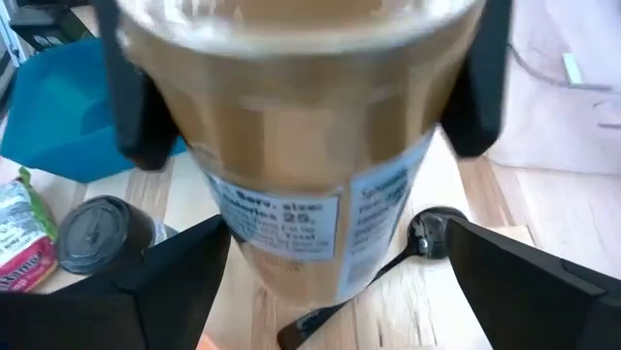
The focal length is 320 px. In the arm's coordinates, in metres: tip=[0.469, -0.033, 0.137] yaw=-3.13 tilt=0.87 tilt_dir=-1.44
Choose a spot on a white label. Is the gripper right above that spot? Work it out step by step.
White label: pixel (290, 219)
Where the gripper would land: (341, 230)
Gap right in the image ≈ -0.008 m
Gap up in the image ≈ -0.014 m (measured in the arm's xy plane; from this camera angle, the point appears above the landing spot)
Image right, in the arm's axes = (cos(yaw), sin(yaw)) = (cos(-3.13), sin(-3.13)) = (-1.000, -0.012)
Image up, in the arm's axes = (-sin(yaw), cos(yaw)) = (0.012, -1.000)
Move = gap right × image right + gap up × image up = -0.008 × (-1.000, -0.012) + (-0.014) × (0.012, -1.000) = (0.008, 0.014) m
Goal = tip + move = (0.469, -0.033) + (0.008, 0.014) = (0.477, -0.019) m
Length of the move = √(0.008² + 0.014²) = 0.016 m
Lined up (within 0.02 m)? 0.016 < 0.02, so yes
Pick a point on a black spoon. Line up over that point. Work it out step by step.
Black spoon: pixel (408, 247)
Where the gripper would land: (341, 230)
Gap right in the image ≈ 0.043 m
Gap up in the image ≈ 0.031 m (measured in the arm's xy plane; from this camera angle, the point appears below the landing spot)
Image right, in the arm's axes = (cos(yaw), sin(yaw)) = (cos(-3.13), sin(-3.13)) = (-1.000, -0.012)
Image up, in the arm's axes = (-sin(yaw), cos(yaw)) = (0.012, -1.000)
Move = gap right × image right + gap up × image up = 0.043 × (-1.000, -0.012) + 0.031 × (0.012, -1.000) = (-0.043, -0.032) m
Goal = tip + move = (0.469, -0.033) + (-0.043, -0.032) = (0.426, -0.065) m
Length of the move = √((-0.043)² + (-0.032)²) = 0.054 m
Lined up before moving (within 0.02 m)? 0.054 ≥ 0.02, so no
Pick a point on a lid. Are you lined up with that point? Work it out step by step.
Lid: pixel (93, 231)
Where the gripper would land: (341, 230)
Gap right in the image ≈ -0.136 m
Gap up in the image ≈ 0.020 m
Image right, in the arm's axes = (cos(yaw), sin(yaw)) = (cos(-3.13), sin(-3.13)) = (-1.000, -0.012)
Image up, in the arm's axes = (-sin(yaw), cos(yaw)) = (0.012, -1.000)
Move = gap right × image right + gap up × image up = -0.136 × (-1.000, -0.012) + 0.020 × (0.012, -1.000) = (0.136, -0.018) m
Goal = tip + move = (0.469, -0.033) + (0.136, -0.018) = (0.605, -0.051) m
Length of the move = √(0.136² + (-0.018)²) = 0.137 m
Lined up (within 0.02 m)? 0.137 ≥ 0.02, so no
